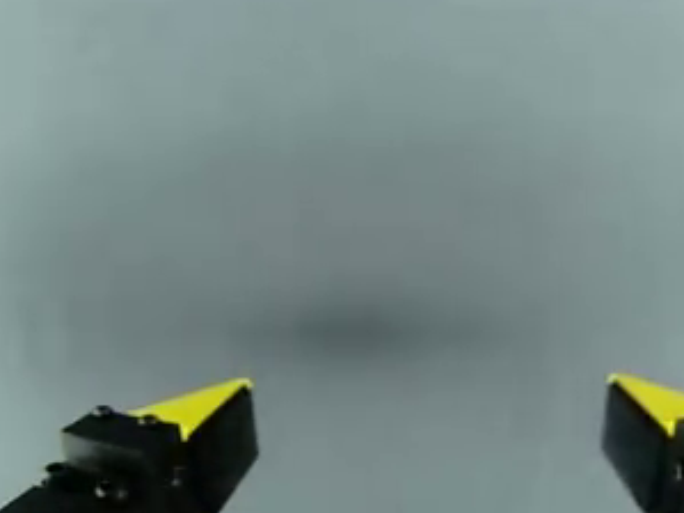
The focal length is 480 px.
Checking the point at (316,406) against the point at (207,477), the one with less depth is the point at (207,477).
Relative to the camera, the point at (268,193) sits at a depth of 21.8 centimetres.
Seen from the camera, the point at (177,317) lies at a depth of 22.5 centimetres.
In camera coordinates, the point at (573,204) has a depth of 19.8 centimetres.
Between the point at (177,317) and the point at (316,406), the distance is 7.8 centimetres.
